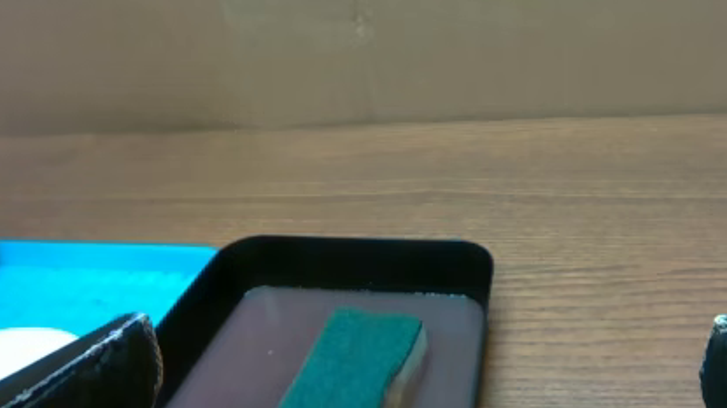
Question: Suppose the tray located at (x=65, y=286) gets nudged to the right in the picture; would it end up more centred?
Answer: yes

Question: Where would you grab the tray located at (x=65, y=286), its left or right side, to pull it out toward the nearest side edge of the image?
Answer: left

